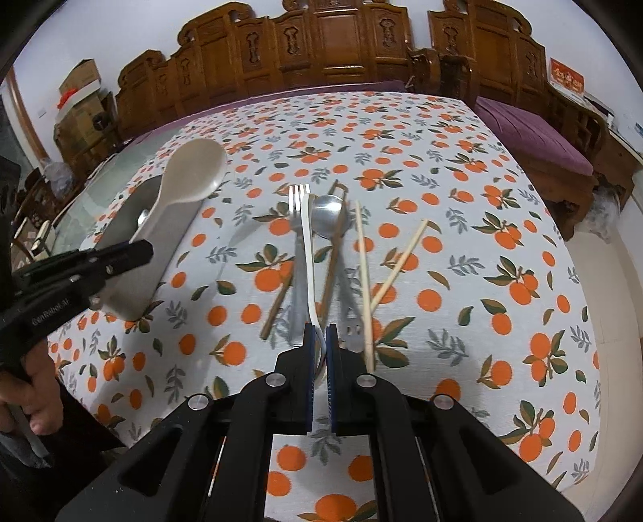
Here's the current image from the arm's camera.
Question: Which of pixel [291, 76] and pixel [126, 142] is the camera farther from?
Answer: pixel [126, 142]

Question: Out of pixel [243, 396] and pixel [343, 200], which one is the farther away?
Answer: pixel [343, 200]

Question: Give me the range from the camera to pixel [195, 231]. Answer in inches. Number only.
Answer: 11.3

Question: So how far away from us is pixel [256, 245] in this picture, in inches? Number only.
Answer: 10.0

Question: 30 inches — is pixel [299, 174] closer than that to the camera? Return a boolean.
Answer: true

